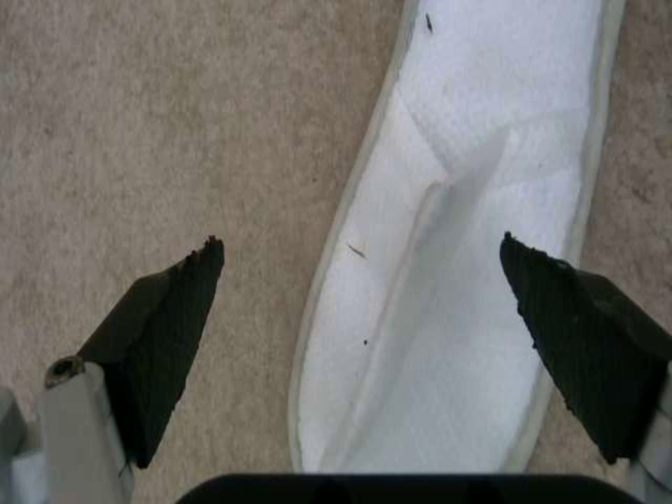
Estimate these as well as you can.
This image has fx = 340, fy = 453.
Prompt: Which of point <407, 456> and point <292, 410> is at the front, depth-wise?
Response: point <407, 456>

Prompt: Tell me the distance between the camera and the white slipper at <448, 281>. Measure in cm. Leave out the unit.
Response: 14.8

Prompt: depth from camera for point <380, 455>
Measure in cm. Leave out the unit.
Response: 15.3

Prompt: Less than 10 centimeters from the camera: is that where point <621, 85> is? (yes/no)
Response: no

